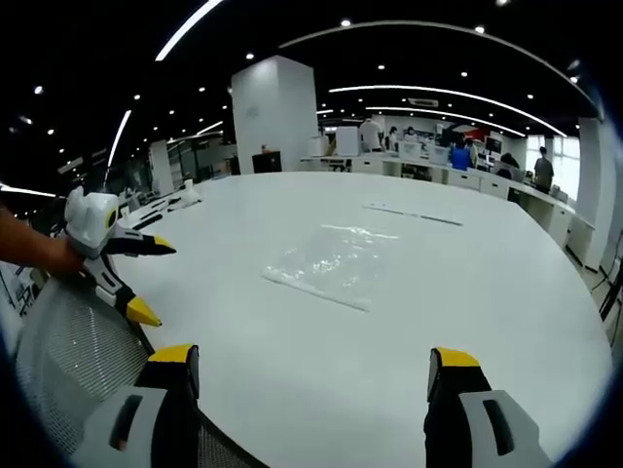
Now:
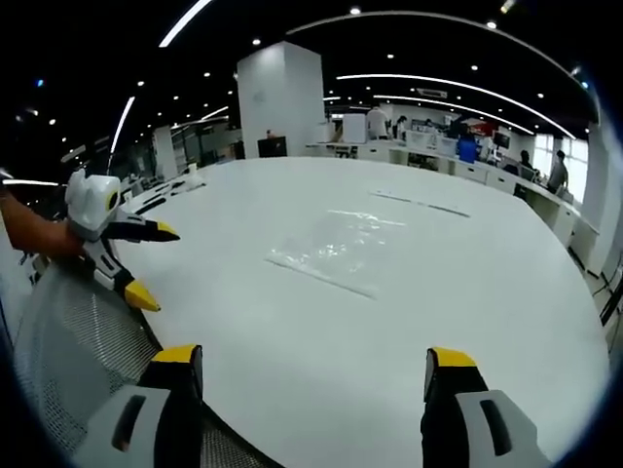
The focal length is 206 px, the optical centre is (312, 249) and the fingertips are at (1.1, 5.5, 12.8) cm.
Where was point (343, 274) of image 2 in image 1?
[337, 289]
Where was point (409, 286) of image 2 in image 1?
[403, 298]
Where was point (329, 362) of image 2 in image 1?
[324, 375]
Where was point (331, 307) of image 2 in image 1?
[326, 322]
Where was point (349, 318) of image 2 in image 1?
[344, 332]
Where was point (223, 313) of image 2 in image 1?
[220, 328]
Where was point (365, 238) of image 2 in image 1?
[359, 252]
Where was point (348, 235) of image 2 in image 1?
[342, 250]
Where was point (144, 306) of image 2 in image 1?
[145, 322]
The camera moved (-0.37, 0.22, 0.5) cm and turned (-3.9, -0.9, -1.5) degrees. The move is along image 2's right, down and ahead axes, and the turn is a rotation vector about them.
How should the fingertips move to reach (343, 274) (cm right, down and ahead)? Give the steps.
Match in image 1: (337, 289)
Lens distortion: small
Corrected for the turn = (337, 289) rotated by (3.9, 0.9, 1.5) degrees = (339, 275)
Parallax in x = 339 - 343 = -4 px, too small to triangulate
Depth: about 27.3 cm
Right of the camera: about 4.1 cm
Down from the camera: about 3.5 cm
Offset = (right, down, depth) - fingertips = (4.1, 3.5, 27.3) - (1.1, 5.5, 12.8) = (3.0, -2.0, 14.5) cm
Between the fingers? no
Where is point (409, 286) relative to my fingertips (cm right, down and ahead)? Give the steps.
Match in image 1: (403, 298)
Lens distortion: small
Corrected for the turn = (403, 298) rotated by (3.9, 0.9, 1.5) degrees = (404, 286)
Parallax in x = 404 - 409 = -5 px, too small to triangulate
Depth: about 24.3 cm
Right of the camera: about 12.6 cm
Down from the camera: about 4.8 cm
Offset = (right, down, depth) - fingertips = (12.6, 4.8, 24.3) - (1.1, 5.5, 12.8) = (11.5, -0.7, 11.5) cm
Between the fingers? no
